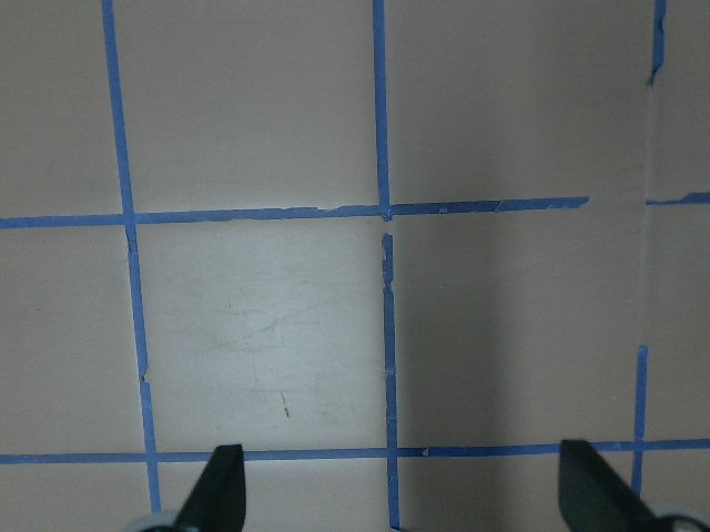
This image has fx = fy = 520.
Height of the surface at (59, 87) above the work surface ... 0 mm
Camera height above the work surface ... 473 mm
